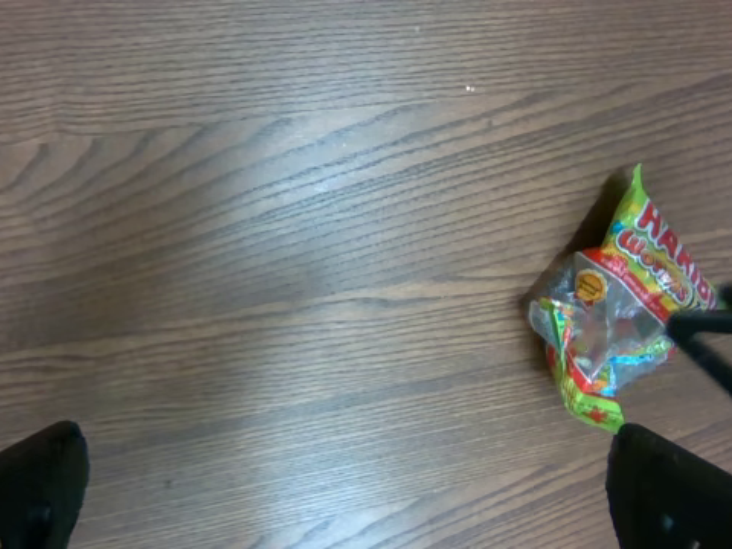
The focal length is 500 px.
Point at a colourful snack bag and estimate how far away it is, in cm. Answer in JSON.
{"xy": [629, 281], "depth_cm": 33.0}
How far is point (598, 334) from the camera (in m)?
0.336
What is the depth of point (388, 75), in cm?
32.6
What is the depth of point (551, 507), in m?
0.395
